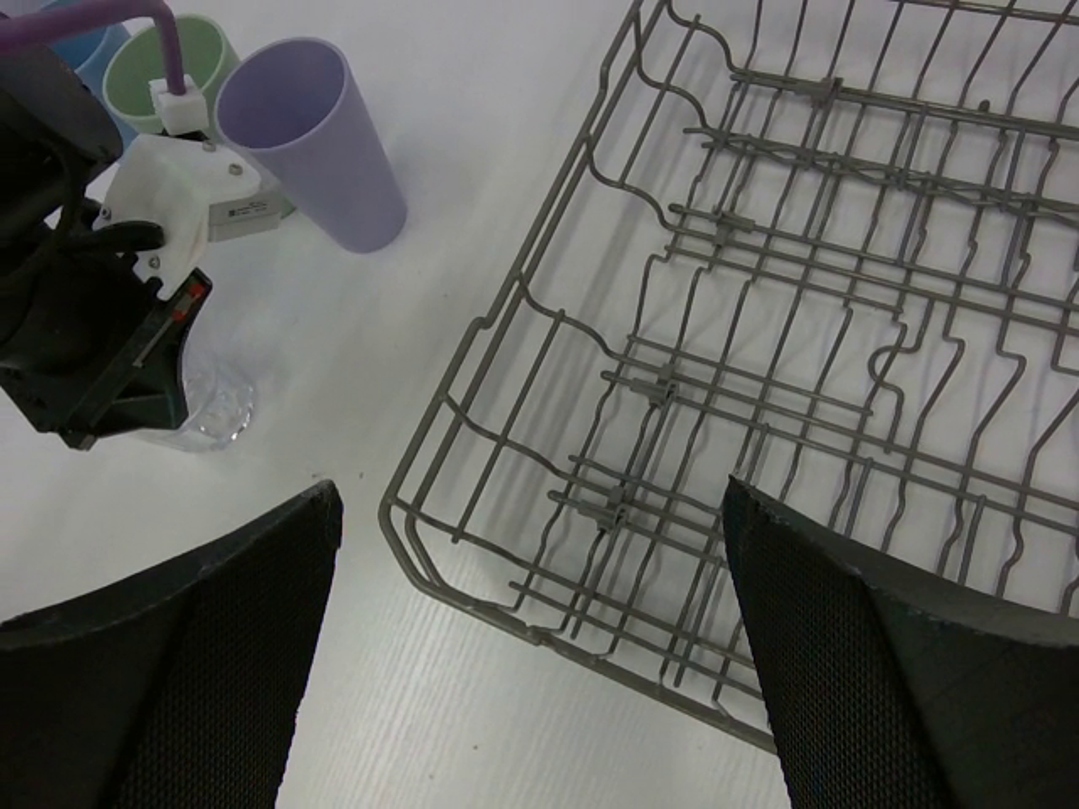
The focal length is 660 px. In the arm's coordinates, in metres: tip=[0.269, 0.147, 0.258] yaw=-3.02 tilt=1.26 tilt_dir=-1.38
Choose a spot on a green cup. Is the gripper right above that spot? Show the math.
Green cup: pixel (208, 51)
Spot straight below the gripper: (613, 601)
Error right in the image ~ -0.248 m
Error up in the image ~ 0.353 m
Image right, in the arm's axes = (cos(yaw), sin(yaw)) = (cos(-3.02), sin(-3.02)) = (-0.993, -0.121)
Image up, in the arm's axes = (-sin(yaw), cos(yaw)) = (0.121, -0.993)
Move = error right * image right + error up * image up = -0.248 * (-0.993, -0.121) + 0.353 * (0.121, -0.993) = (0.289, -0.321) m
New position = tip + move = (0.269, 0.147) + (0.289, -0.321) = (0.558, -0.174) m
Length of the move = sqrt(0.289**2 + (-0.321)**2) = 0.432 m
Lined up (within 0.02 m)? 0.432 >= 0.02, so no
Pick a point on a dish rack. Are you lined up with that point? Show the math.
Dish rack: pixel (793, 278)
Spot straight below the gripper: (613, 601)
Error right in the image ~ 0.123 m
Error up in the image ~ 0.193 m
Image right, in the arm's axes = (cos(yaw), sin(yaw)) = (cos(-3.02), sin(-3.02)) = (-0.993, -0.121)
Image up, in the arm's axes = (-sin(yaw), cos(yaw)) = (0.121, -0.993)
Move = error right * image right + error up * image up = 0.123 * (-0.993, -0.121) + 0.193 * (0.121, -0.993) = (-0.099, -0.207) m
New position = tip + move = (0.269, 0.147) + (-0.099, -0.207) = (0.170, -0.060) m
Length of the move = sqrt((-0.099)**2 + (-0.207)**2) = 0.229 m
Lined up (within 0.02 m)? 0.229 >= 0.02, so no
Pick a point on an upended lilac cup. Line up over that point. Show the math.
Upended lilac cup: pixel (290, 105)
Spot straight below the gripper: (613, 601)
Error right in the image ~ -0.190 m
Error up in the image ~ 0.310 m
Image right, in the arm's axes = (cos(yaw), sin(yaw)) = (cos(-3.02), sin(-3.02)) = (-0.993, -0.121)
Image up, in the arm's axes = (-sin(yaw), cos(yaw)) = (0.121, -0.993)
Move = error right * image right + error up * image up = -0.190 * (-0.993, -0.121) + 0.310 * (0.121, -0.993) = (0.226, -0.285) m
New position = tip + move = (0.269, 0.147) + (0.226, -0.285) = (0.495, -0.138) m
Length of the move = sqrt(0.226**2 + (-0.285)**2) = 0.364 m
Lined up before moving (within 0.02 m)? 0.364 >= 0.02, so no
